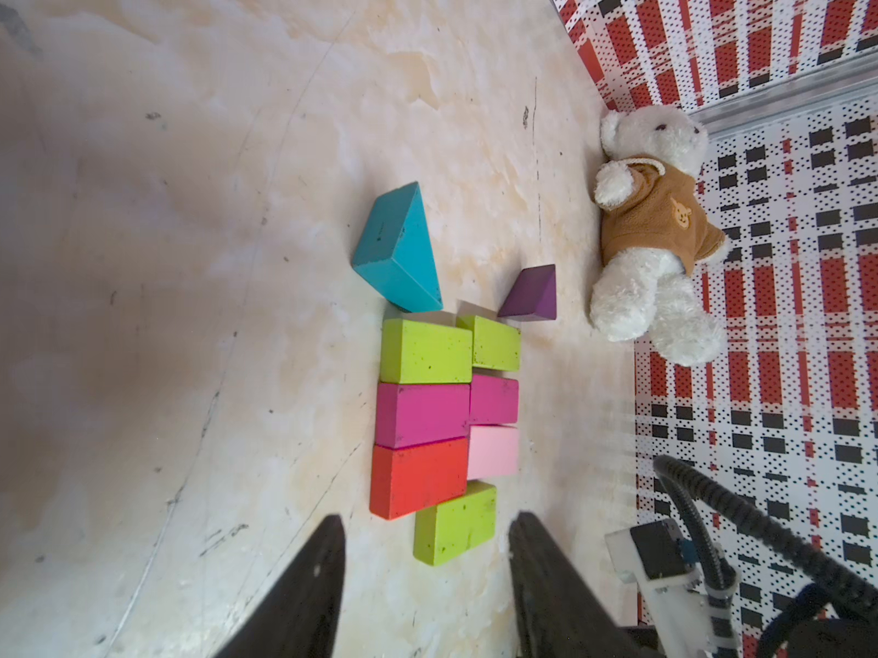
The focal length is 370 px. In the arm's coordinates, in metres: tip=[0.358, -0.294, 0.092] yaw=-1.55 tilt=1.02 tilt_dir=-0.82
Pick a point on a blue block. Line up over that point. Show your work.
Blue block: at (393, 261)
Spot straight below the gripper: (274, 482)
Offset right in the picture ≈ 0.032 m
Offset up in the picture ≈ 0.084 m
Picture right, in the arm's axes = (cos(yaw), sin(yaw)) = (cos(-1.55), sin(-1.55)) = (0.021, -1.000)
Picture up, in the arm's axes = (-sin(yaw), cos(yaw)) = (1.000, 0.021)
Move = offset right × picture right + offset up × picture up = 0.032 × (0.021, -1.000) + 0.084 × (1.000, 0.021) = (0.085, -0.030) m
New position = tip + move = (0.358, -0.294) + (0.085, -0.030) = (0.443, -0.324) m
Length of the move = √(0.085² + (-0.030)²) = 0.090 m
Lined up before moving (within 0.02 m)? 0.090 ≥ 0.02, so no
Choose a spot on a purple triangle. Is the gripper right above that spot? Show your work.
Purple triangle: at (528, 305)
Spot straight below the gripper: (274, 482)
Offset right in the picture ≈ 0.173 m
Offset up in the picture ≈ 0.086 m
Picture right, in the arm's axes = (cos(yaw), sin(yaw)) = (cos(-1.55), sin(-1.55)) = (0.021, -1.000)
Picture up, in the arm's axes = (-sin(yaw), cos(yaw)) = (1.000, 0.021)
Move = offset right × picture right + offset up × picture up = 0.173 × (0.021, -1.000) + 0.086 × (1.000, 0.021) = (0.090, -0.171) m
New position = tip + move = (0.358, -0.294) + (0.090, -0.171) = (0.448, -0.465) m
Length of the move = √(0.090² + (-0.171)²) = 0.193 m
Lined up (within 0.02 m)? 0.193 ≥ 0.02, so no
